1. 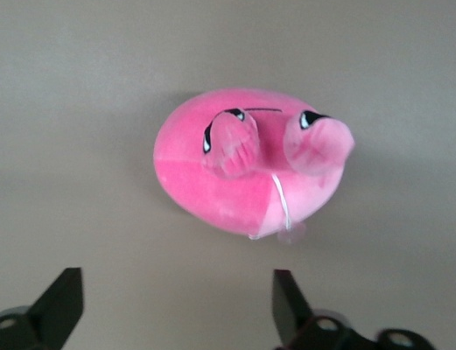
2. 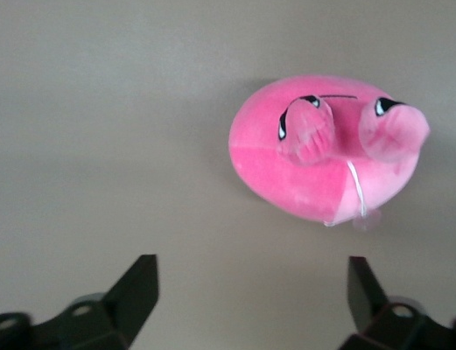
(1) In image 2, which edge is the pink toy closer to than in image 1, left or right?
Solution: right
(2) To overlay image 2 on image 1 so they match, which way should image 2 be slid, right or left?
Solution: left
